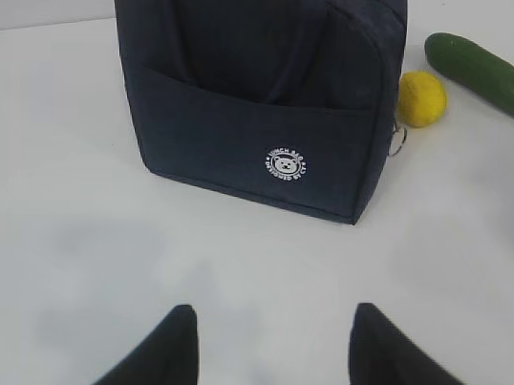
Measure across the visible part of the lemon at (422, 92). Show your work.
True size ≈ 6.1 cm
Opposite edges: (422, 71), (422, 127)
Apparent size = 127 - 71 = 56 px
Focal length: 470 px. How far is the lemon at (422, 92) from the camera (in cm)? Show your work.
Depth = focal length × true size / apparent size = 470 × 6.1 / 56 = 51.2 cm
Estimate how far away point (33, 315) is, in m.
0.384
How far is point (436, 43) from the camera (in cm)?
54.7
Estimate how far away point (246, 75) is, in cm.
34.5
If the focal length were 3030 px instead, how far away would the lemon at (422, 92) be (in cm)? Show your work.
Depth = focal length × true size / apparent size = 3030 × 6.1 / 56 = 330.1 cm
